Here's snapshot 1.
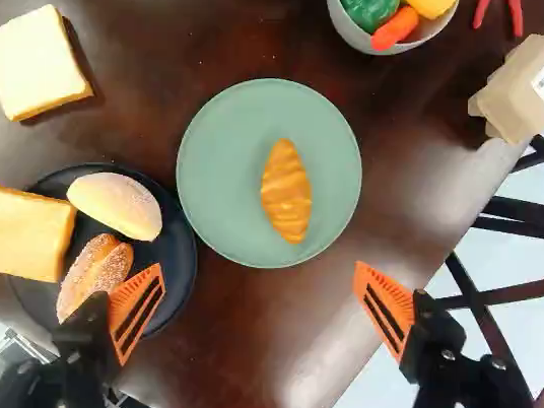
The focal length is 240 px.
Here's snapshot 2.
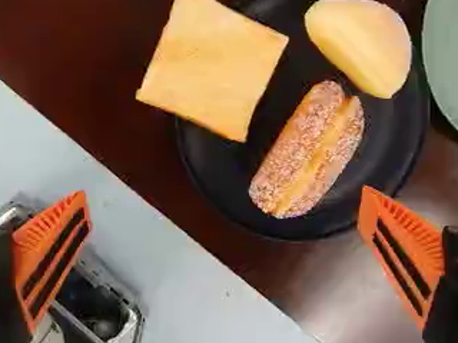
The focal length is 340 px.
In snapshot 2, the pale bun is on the right.
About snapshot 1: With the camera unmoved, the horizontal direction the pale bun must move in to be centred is right.
